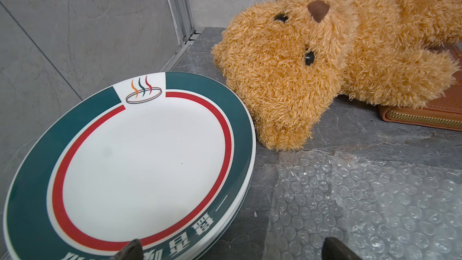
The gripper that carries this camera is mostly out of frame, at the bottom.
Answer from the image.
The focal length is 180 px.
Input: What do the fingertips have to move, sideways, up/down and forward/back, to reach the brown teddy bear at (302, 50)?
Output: right by 0.058 meters, up by 0.092 meters, forward by 0.109 meters
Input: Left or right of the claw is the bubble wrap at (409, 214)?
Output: right
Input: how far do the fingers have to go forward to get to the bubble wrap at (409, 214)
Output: 0.047 meters
